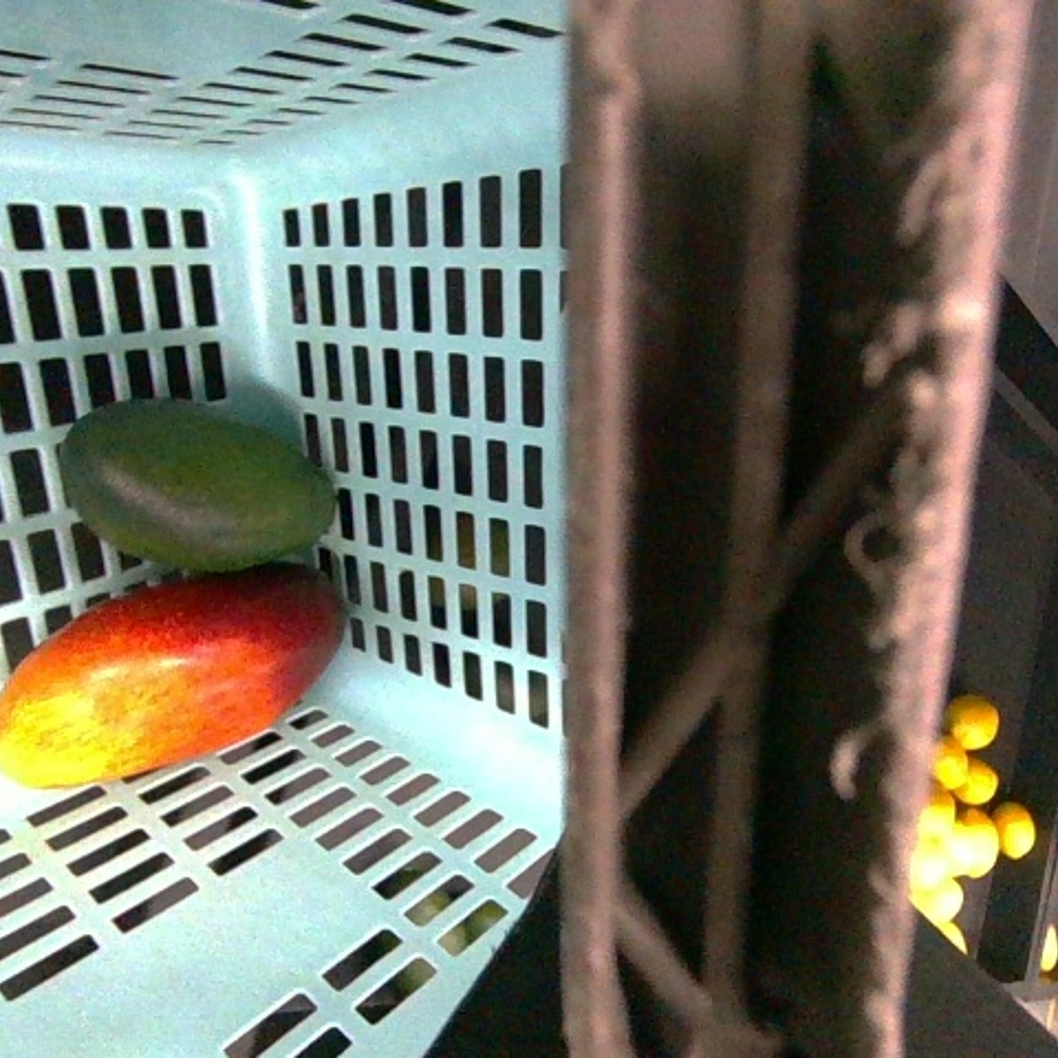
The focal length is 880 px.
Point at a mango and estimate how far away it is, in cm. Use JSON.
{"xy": [164, 673], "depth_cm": 26.3}
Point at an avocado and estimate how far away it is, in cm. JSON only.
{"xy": [195, 488], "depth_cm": 26.2}
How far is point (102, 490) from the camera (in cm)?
25.3
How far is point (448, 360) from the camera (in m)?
0.276
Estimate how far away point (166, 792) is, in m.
0.292
